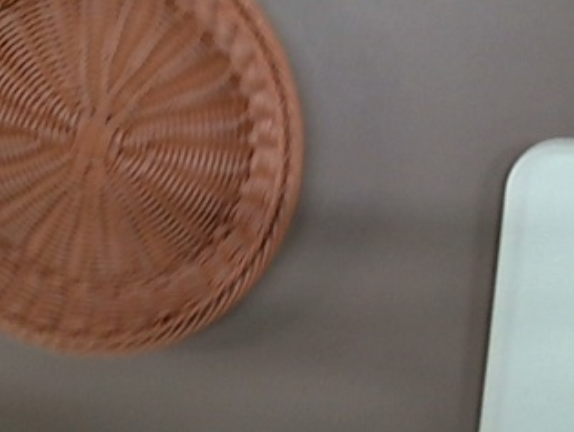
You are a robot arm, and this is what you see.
[request] Give me the range from the camera to the spot at [199, 174]. No need to be exact. Reply in plain English.
[reply] 0.50 m, roughly.
[request] Estimate the distance from the camera to the spot at [374, 305]. No need to be exact. Reply in plain English.
[reply] 0.54 m or so.
[request] Please tell me the depth of the spot at [445, 216] as seen from the camera. No need to be exact. Reply in plain English.
[reply] The camera is 0.52 m from the spot at [445, 216].
[request] How far does the camera sit from the spot at [480, 81]? No need to be exact. Reply in plain English.
[reply] That's 0.50 m.
[request] I need the actual distance from the spot at [445, 179] to the spot at [390, 157], not the on-screen one. No need to be exact. Reply in plain English.
[reply] roughly 0.04 m
